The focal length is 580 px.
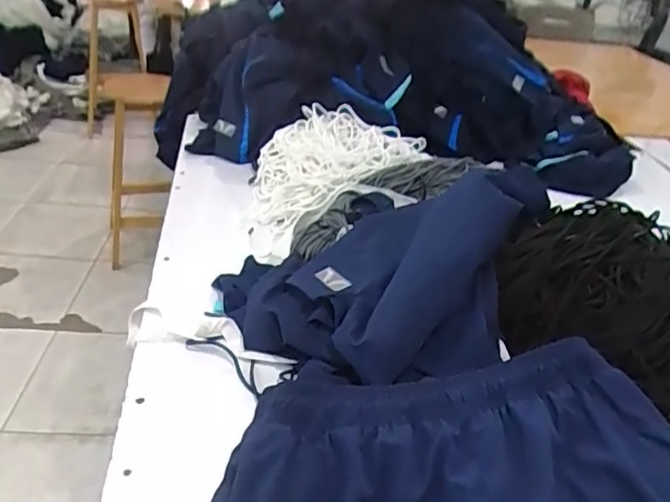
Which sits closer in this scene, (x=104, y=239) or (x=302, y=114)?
(x=302, y=114)

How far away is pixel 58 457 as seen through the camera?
142.5 centimetres

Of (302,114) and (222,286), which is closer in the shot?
(222,286)

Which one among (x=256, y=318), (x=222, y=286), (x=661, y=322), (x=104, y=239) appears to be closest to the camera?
(x=661, y=322)

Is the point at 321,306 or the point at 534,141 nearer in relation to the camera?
the point at 321,306

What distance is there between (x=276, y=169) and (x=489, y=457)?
726 millimetres

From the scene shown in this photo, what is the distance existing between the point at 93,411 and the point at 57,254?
2.491 feet

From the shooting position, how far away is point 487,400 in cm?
54.1

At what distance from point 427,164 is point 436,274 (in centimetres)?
34.8

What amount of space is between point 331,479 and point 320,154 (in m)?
0.662

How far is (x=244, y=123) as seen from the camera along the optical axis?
118.1cm

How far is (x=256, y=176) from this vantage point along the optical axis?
1.140 m

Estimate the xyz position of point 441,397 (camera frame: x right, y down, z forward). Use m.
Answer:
(0.099, 0.136, 0.540)

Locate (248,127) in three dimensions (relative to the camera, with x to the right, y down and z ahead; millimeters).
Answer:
(-181, -260, 1221)

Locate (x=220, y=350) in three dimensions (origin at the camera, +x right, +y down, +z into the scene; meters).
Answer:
(-0.147, 0.129, 0.749)

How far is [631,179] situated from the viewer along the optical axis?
130.5 cm

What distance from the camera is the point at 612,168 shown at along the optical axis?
130.4cm

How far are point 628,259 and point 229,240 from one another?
1.983 feet

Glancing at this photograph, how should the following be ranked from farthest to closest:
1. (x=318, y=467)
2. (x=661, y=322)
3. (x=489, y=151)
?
1. (x=489, y=151)
2. (x=661, y=322)
3. (x=318, y=467)

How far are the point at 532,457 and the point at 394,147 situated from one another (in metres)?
0.707

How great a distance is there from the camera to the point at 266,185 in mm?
1093

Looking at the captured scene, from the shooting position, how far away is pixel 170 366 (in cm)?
72.1

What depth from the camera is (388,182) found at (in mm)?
998
